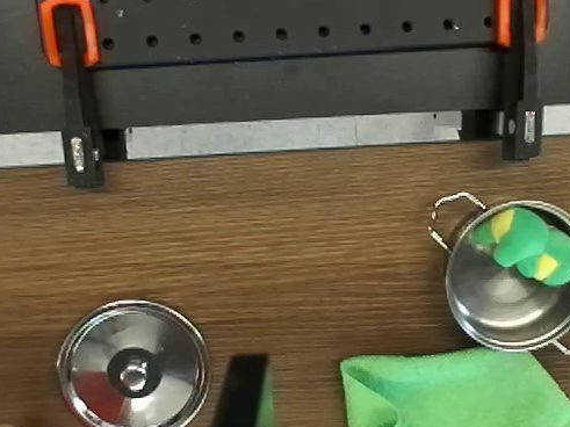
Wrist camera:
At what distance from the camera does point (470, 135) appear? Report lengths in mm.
Approx. 558 mm
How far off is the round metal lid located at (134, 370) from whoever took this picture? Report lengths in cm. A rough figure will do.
Approx. 54 cm
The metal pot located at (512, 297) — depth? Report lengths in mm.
Approx. 526 mm
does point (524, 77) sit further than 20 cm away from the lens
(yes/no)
Yes
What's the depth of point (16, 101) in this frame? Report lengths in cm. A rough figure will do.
Approx. 53 cm
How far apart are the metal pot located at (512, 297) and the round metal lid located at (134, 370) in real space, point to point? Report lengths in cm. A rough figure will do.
Approx. 24 cm
